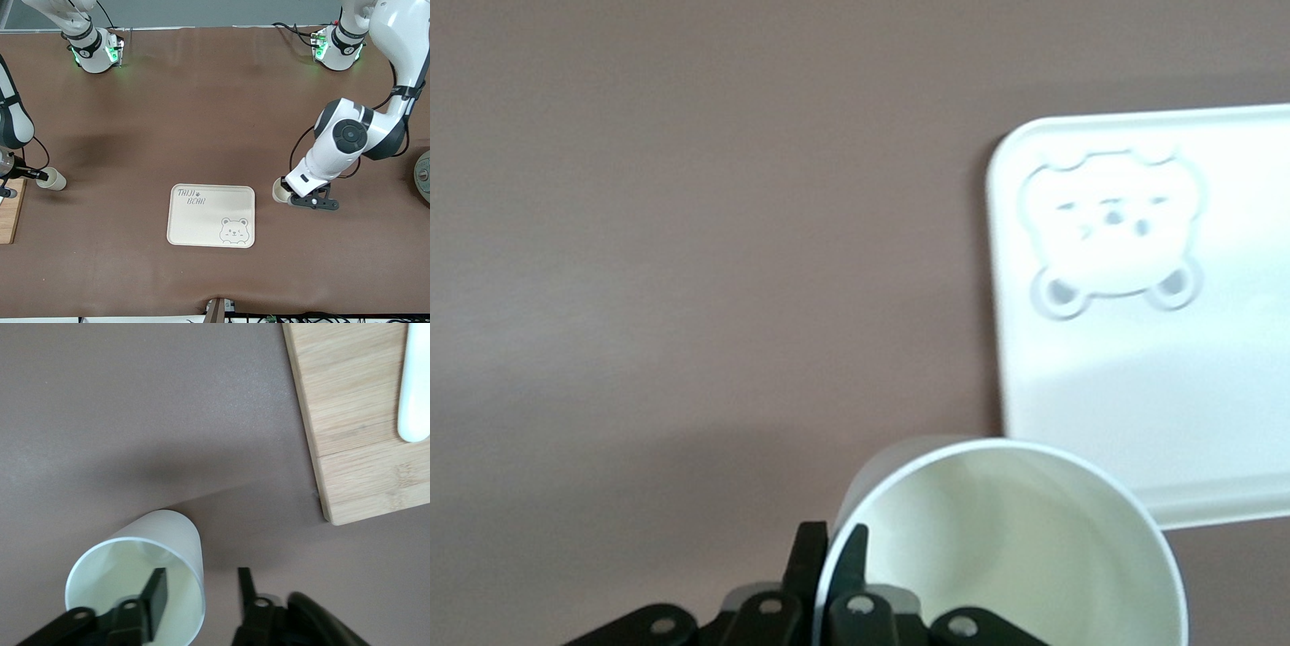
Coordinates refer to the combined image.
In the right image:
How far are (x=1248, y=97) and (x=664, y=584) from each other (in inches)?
16.12

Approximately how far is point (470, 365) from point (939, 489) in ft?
0.83

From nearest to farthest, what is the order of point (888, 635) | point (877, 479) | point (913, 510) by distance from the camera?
1. point (888, 635)
2. point (877, 479)
3. point (913, 510)

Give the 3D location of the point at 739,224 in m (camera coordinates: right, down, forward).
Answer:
(-0.062, -0.050, 0.321)

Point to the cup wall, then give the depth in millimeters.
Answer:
[1024,564], 196 millimeters

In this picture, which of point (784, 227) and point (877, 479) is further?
point (784, 227)

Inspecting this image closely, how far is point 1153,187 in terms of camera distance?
33.0 cm

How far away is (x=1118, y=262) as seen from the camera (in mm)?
330

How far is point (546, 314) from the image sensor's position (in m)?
0.32

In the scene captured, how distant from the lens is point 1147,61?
13.08 inches

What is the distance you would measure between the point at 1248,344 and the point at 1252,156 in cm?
10.2

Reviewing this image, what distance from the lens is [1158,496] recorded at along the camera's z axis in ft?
1.08

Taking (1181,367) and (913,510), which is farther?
(1181,367)

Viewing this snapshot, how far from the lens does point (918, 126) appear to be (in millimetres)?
326

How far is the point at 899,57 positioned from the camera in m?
0.33

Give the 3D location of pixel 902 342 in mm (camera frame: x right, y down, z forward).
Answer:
(23, 11, 326)

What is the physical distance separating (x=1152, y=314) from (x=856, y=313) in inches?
6.32

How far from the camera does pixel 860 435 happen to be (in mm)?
326

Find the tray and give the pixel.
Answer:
[1214, 341]
